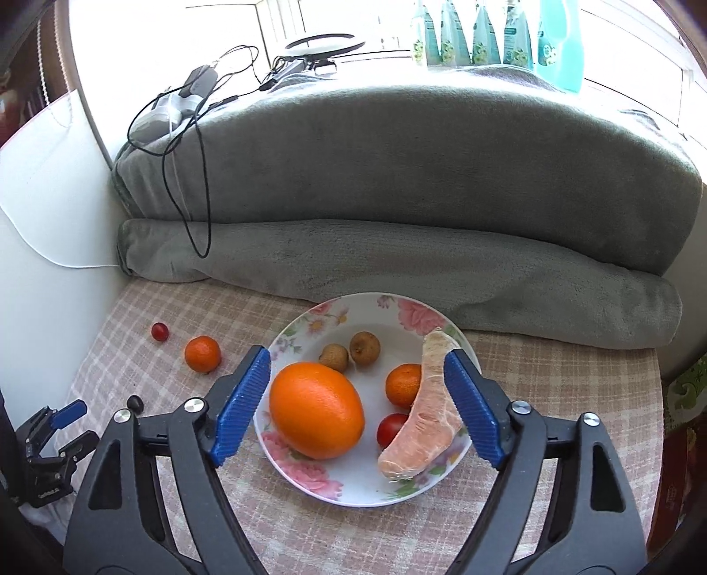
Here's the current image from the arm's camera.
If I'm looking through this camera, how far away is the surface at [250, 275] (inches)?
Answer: 11.8
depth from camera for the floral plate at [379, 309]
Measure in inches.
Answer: 9.5
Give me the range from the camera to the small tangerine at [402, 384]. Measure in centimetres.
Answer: 18.3
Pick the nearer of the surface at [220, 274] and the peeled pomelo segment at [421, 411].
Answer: peeled pomelo segment at [421, 411]
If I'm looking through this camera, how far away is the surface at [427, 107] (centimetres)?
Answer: 16.3
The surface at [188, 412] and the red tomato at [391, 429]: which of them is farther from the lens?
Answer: red tomato at [391, 429]
